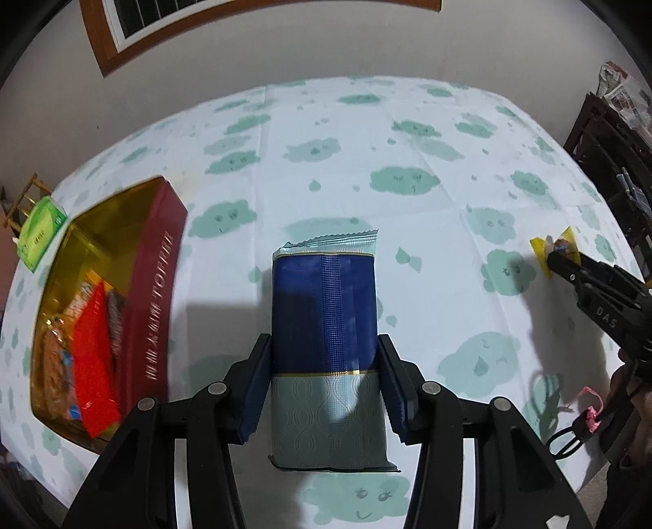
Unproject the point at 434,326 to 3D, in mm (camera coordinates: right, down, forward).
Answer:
(75, 34, 157)

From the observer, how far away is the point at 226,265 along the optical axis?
191 millimetres

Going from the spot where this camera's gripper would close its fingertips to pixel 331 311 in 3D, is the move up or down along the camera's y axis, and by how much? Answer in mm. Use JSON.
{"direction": "up", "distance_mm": 20}

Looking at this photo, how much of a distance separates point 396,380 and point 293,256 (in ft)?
0.23

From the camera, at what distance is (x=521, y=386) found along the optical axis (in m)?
0.13

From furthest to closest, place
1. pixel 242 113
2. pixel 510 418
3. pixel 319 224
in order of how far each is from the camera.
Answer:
pixel 242 113, pixel 319 224, pixel 510 418

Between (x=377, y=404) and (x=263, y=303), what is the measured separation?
10.9cm

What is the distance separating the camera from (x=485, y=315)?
0.16 m

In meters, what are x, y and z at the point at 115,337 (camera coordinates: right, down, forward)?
(-0.145, 0.042, 0.125)

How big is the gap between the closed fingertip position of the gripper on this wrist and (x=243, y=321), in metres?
0.07

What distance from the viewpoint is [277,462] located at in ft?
0.28

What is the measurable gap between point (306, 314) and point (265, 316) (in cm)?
7.1

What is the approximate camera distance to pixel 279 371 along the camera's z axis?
0.330ft

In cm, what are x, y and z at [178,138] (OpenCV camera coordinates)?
(-24.0, -22.8, 31.5)

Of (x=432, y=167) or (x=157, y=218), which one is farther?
(x=432, y=167)

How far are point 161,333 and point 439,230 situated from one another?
0.24 m

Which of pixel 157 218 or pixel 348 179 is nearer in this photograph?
pixel 157 218

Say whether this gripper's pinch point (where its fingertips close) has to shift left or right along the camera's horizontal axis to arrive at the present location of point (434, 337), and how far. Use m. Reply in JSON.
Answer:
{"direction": "right", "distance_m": 0.074}

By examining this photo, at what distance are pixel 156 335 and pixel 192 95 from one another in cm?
87.8

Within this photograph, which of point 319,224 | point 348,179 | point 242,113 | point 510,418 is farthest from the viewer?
point 242,113

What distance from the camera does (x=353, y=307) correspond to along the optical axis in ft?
0.36

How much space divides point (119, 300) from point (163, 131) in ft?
1.29

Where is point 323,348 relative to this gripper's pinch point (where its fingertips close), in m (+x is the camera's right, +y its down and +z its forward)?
(0.000, -0.005, -0.029)

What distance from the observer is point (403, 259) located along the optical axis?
18.4 centimetres

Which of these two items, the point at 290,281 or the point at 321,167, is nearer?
the point at 290,281

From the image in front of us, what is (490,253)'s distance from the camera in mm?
181

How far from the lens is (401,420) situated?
6.9 cm
